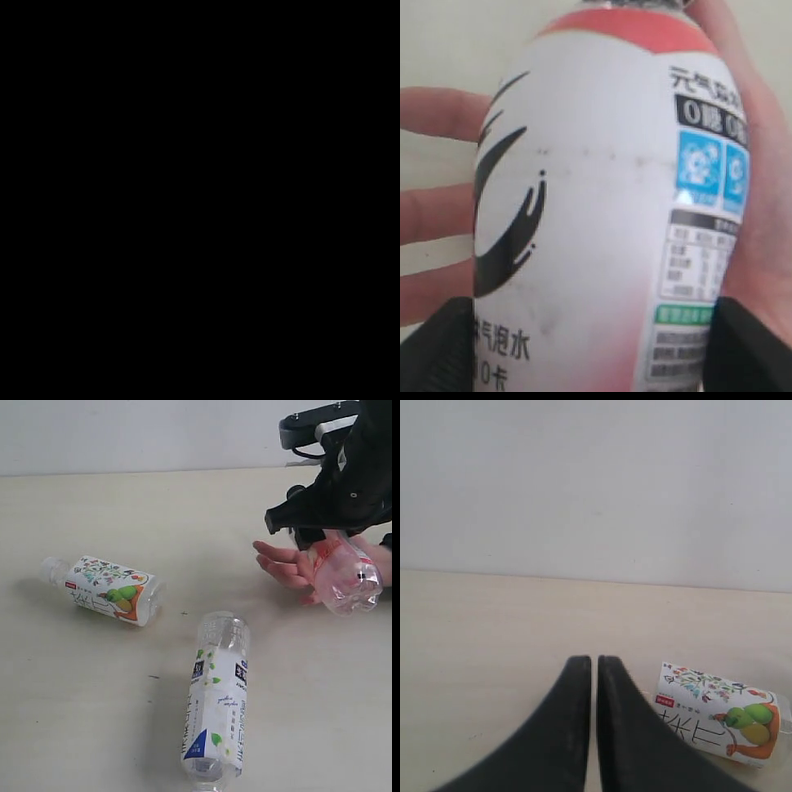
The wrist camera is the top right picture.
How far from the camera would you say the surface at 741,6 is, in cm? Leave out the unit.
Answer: 27.4
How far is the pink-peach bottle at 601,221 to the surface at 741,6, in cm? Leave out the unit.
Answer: 22.5
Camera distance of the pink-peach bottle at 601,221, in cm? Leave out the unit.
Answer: 8.9
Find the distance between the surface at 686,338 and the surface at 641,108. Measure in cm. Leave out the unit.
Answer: 4.2
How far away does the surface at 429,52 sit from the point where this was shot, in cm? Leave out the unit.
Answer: 25.2
